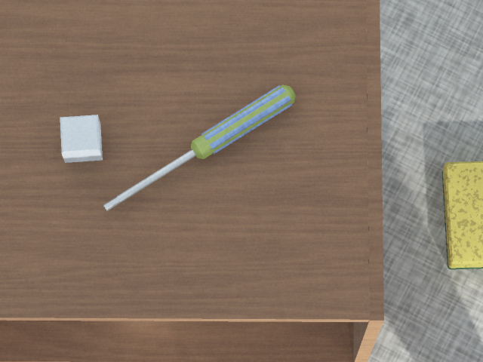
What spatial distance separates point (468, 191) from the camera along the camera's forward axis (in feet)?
5.46

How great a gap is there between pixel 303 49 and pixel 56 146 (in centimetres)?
16.8

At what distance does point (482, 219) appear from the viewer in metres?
1.66

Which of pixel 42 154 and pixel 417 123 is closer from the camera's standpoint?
pixel 42 154

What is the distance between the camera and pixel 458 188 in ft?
5.46

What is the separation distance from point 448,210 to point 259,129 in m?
0.54

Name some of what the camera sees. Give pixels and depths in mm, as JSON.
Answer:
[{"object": "cube", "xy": [81, 139], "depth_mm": 1124}]

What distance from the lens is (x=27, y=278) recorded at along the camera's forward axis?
1126 mm

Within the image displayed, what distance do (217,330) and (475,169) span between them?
0.45 m

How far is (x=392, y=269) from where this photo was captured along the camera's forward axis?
167.3 cm

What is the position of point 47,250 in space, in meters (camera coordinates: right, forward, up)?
(-0.119, 1.131, -0.043)

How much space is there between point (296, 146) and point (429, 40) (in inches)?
23.98

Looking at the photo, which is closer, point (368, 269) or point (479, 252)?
point (368, 269)

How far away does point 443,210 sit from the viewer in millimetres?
1687

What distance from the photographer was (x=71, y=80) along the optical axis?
1.16 meters

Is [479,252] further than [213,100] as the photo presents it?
Yes

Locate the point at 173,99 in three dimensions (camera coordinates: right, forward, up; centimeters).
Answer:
(-4.3, 115.4, 5.2)

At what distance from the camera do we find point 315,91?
1.16m
